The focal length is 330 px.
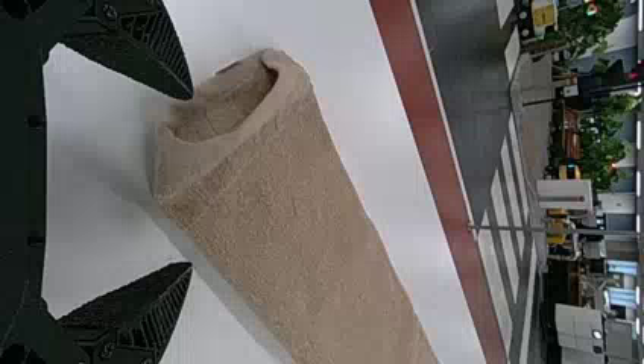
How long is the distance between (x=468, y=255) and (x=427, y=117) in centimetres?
162.9

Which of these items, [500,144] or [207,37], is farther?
[500,144]

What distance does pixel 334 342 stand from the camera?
1.047ft

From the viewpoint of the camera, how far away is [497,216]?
465.2 centimetres

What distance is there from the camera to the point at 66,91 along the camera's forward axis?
202 mm

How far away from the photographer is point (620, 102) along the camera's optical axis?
10.351 m

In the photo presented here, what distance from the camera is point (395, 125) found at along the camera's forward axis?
0.471 m

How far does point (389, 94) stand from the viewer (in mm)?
461

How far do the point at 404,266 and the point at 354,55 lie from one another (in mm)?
298

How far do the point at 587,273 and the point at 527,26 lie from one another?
6.803m

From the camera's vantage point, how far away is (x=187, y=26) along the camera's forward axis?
0.794 feet

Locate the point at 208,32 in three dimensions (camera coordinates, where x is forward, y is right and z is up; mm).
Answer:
(255, -88, 116)

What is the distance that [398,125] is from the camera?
47.9 cm

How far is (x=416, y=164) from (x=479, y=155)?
3966mm

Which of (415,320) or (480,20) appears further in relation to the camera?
(480,20)

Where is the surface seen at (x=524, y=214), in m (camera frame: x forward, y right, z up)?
(6.404, 3.971, -0.667)

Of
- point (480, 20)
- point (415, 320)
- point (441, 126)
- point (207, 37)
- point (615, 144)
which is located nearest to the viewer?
point (207, 37)

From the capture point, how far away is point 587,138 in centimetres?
999.4

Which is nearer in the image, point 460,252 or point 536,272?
point 460,252

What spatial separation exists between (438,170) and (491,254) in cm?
205.8

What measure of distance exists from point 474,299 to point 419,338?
3631mm

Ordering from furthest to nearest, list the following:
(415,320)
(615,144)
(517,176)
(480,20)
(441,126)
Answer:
(615,144) → (517,176) → (480,20) → (441,126) → (415,320)

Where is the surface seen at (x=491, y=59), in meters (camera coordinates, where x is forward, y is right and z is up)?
(4.929, 2.553, 1.827)
